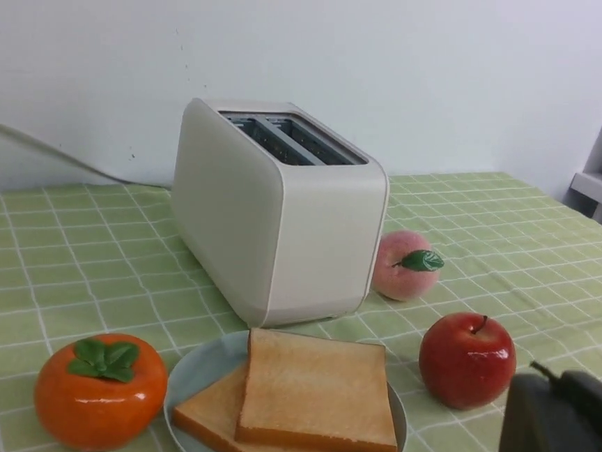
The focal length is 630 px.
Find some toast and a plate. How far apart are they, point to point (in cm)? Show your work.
Toast: at (315, 403), depth ≈ 46.1 cm
Plate: at (215, 358), depth ≈ 51.8 cm
Offset in the image plane ≈ 8.5 cm
Depth offset = 51.8 - 46.1 = 5.7 cm
Straight-line distance = sqrt(offset in the image plane^2 + depth offset^2) = sqrt(8.5^2 + 5.7^2) = 10.2 cm
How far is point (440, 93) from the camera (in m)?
1.04
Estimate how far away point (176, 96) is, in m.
0.81
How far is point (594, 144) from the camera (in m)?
1.32
